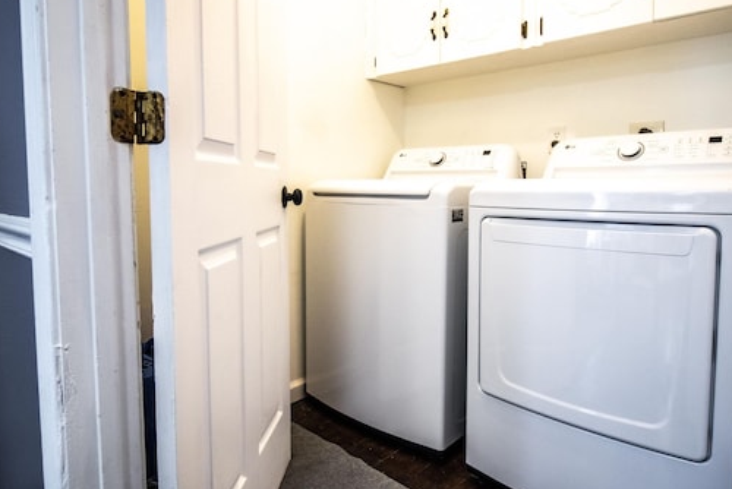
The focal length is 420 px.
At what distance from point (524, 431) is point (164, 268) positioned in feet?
3.66

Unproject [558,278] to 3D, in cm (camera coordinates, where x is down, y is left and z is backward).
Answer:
(9, -52, -118)

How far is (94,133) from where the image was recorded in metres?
0.60

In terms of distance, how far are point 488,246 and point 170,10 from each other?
103cm

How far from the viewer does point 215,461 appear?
87 cm

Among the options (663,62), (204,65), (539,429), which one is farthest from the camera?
(663,62)

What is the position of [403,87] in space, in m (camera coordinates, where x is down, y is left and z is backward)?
(-0.90, -0.21, -2.35)

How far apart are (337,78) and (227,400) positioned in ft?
5.11

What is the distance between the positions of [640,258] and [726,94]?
1.00 meters

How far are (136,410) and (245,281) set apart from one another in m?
0.37

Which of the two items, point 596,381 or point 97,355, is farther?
point 596,381

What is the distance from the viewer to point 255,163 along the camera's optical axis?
107cm

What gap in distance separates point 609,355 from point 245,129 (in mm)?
1082

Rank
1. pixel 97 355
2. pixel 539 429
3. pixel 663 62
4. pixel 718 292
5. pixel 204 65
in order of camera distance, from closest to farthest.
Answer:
1. pixel 97 355
2. pixel 204 65
3. pixel 718 292
4. pixel 539 429
5. pixel 663 62

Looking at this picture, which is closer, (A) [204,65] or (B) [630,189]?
(A) [204,65]

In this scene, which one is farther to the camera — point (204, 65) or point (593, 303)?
point (593, 303)

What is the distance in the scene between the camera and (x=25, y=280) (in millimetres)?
702

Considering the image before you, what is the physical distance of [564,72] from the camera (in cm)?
188

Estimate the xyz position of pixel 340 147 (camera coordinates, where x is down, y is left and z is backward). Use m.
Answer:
(-0.48, 0.13, -2.01)

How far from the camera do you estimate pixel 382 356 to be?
1581 mm

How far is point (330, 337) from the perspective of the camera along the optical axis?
5.80 ft

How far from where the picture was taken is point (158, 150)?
67cm

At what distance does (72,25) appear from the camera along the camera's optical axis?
22.2 inches
